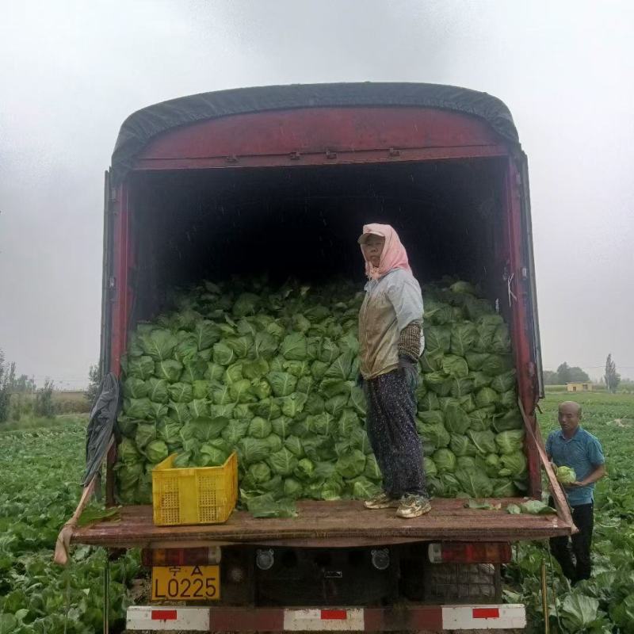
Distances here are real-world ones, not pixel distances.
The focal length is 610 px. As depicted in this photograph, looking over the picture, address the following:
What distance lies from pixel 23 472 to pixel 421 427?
11.5 metres

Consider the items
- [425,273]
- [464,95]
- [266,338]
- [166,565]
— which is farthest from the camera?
[425,273]

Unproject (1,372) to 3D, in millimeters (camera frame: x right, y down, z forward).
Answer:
(-14843, 2589, 28469)

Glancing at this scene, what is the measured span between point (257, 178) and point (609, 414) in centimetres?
3957

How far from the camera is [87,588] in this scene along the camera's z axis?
456cm

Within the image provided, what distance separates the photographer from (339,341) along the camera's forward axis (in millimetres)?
4305

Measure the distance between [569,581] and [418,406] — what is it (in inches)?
84.3

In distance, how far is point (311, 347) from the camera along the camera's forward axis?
168 inches

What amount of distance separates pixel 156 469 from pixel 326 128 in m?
2.17

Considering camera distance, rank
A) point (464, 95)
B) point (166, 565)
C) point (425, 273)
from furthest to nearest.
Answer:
point (425, 273) → point (464, 95) → point (166, 565)

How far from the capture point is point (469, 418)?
3871 millimetres

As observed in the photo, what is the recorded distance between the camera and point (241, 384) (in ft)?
13.1

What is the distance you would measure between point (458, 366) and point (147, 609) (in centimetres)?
233

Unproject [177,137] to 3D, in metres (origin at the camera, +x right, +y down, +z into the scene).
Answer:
(-0.85, -1.10, 3.70)

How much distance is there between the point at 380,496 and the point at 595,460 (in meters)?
2.26

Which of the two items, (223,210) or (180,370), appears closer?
(180,370)

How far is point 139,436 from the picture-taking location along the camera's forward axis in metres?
3.71

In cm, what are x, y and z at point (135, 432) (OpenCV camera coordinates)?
(-112, 71, 373)

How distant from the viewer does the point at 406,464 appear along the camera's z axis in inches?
131

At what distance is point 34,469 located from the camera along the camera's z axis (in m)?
13.1

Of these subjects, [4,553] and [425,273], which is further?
[425,273]

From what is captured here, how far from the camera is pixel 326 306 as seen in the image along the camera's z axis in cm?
519

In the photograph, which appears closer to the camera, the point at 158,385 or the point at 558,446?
the point at 158,385
